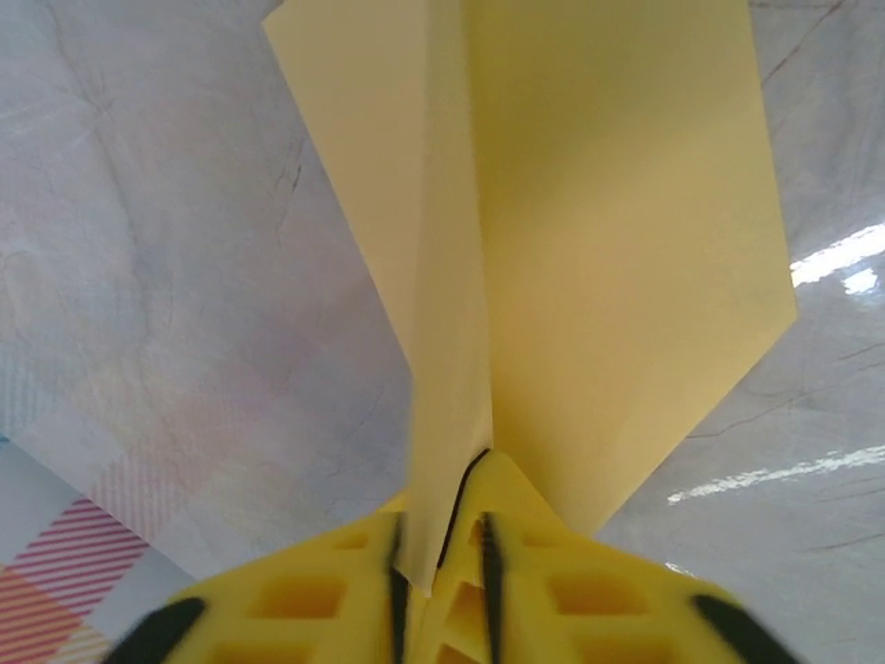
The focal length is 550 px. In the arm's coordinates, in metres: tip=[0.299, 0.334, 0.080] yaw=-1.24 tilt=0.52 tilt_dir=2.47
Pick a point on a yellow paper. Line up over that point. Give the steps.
Yellow paper: at (613, 179)
Spot straight below the gripper: (547, 332)
Offset right in the image ≈ 0.007 m
Offset up in the image ≈ 0.039 m
Image right, in the arm's axes = (cos(yaw), sin(yaw)) = (cos(-1.24), sin(-1.24)) = (0.325, -0.946)
Image up, in the arm's axes = (-sin(yaw), cos(yaw)) = (0.946, 0.325)
Move = offset right · image right + offset up · image up = 0.007 · (0.325, -0.946) + 0.039 · (0.946, 0.325) = (0.039, 0.006) m
Target = tip + move = (0.299, 0.334) + (0.039, 0.006) = (0.338, 0.340) m
Length of the move = √(0.039² + 0.006²) = 0.039 m
Lined up to begin with (within 0.02 m)? 0.039 ≥ 0.02, so no
